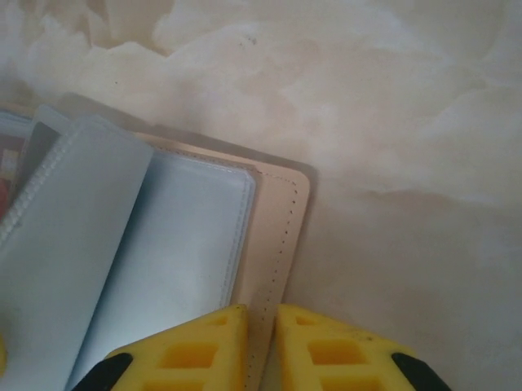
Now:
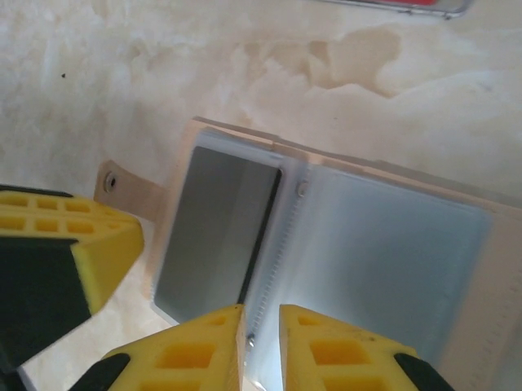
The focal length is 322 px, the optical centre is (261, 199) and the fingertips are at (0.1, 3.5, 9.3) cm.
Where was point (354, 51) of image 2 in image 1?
[131, 5]
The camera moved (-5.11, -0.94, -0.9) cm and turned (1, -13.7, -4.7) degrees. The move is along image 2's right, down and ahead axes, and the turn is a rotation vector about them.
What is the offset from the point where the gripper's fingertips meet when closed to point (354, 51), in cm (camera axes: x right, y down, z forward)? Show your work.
Same point in image 1: (131, 5)
Lens distortion: small
Corrected for the turn = (131, 5) rotated by (-1, 13.7, 4.7) degrees = (229, 17)
Shift in x = 229 − 354 = -125 px
Pixels from centre = 229 − 261 = -32 px
Depth = (focal length × move right − pixels from centre × move ahead) / shift = (322 × (-5.11) − (-32) × (-0.9)) / (-125) = (-1645.42 − 28.8) / (-125) = -1674.22 / (-125) = 13.4 cm
Right of the camera = (x − centre x) × depth / focal length = (354 − 261) × 13.4 / 322 = 3.9 cm
Down from the camera = (y − centre y) × depth / focal length = (51 − 199) × 13.4 / 322 = -6.2 cm
Offset = (right, down, depth) − fingertips = (3.9, -6.2, 13.4) − (0.1, 3.5, 9.3) = (3.8, -9.7, 4.1) cm
Between the fingers? no
